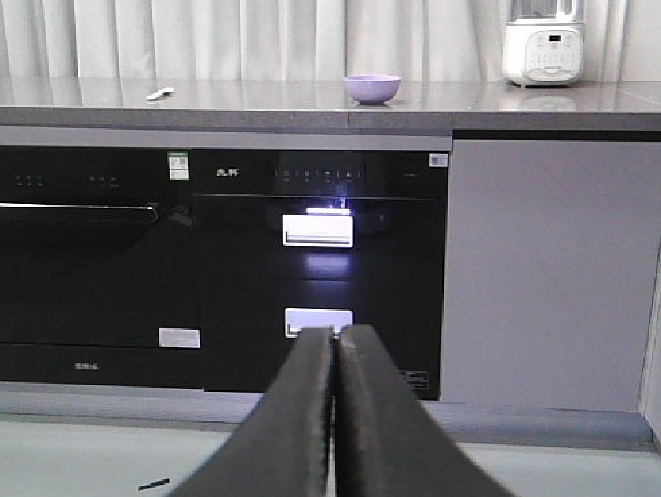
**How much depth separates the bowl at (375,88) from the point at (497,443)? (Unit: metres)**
0.22 m

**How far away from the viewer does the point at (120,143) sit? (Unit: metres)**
1.52 m

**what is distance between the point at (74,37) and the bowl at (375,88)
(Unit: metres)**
1.16 m

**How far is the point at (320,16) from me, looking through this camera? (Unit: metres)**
1.97 m

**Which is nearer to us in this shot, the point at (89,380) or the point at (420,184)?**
the point at (420,184)

